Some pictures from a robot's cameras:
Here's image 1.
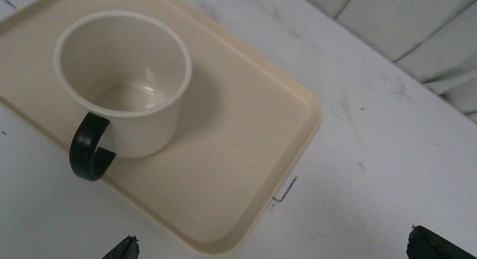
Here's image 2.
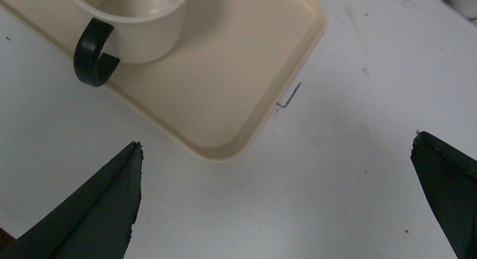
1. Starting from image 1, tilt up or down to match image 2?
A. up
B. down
B
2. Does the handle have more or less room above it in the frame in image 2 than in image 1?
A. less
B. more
A
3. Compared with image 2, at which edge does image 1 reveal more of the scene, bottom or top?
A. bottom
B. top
B
